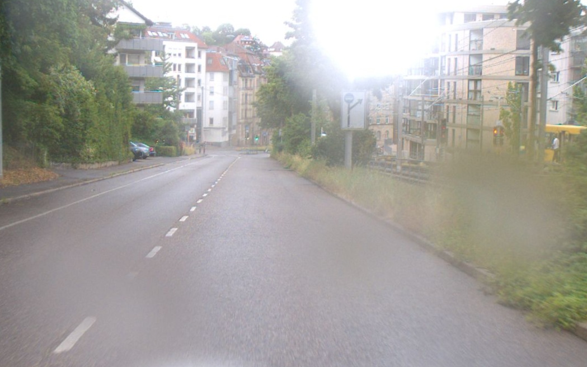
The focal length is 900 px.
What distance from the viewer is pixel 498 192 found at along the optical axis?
14.2 m

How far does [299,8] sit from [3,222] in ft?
81.7

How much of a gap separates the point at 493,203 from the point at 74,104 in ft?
111

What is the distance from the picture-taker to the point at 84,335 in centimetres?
720

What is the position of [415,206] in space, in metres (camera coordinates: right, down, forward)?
(2.28, 0.40, 16.91)

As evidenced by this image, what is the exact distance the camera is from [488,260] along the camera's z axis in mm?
11368

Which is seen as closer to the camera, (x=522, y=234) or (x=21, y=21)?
(x=522, y=234)

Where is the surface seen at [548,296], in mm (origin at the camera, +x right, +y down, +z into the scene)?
(2453, 1036, 8743)

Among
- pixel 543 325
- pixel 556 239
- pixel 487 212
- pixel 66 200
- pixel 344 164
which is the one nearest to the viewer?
pixel 543 325

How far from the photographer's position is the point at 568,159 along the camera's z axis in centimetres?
1083

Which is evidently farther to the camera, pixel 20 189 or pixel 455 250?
pixel 20 189

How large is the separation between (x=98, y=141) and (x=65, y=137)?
12.6ft

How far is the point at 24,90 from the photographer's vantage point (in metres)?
32.9

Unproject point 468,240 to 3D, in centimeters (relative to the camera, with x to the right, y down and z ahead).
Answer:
(251, 78, 1297)

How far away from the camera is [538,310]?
8434 millimetres

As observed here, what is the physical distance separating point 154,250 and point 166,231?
265cm

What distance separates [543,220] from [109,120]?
43085 millimetres

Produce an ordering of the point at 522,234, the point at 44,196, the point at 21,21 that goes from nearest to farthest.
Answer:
1. the point at 522,234
2. the point at 21,21
3. the point at 44,196

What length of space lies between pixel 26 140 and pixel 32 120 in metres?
5.36

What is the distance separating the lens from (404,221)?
1631 cm

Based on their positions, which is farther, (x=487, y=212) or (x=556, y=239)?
(x=487, y=212)

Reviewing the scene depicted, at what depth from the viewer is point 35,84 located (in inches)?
1200

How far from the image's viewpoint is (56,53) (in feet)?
104
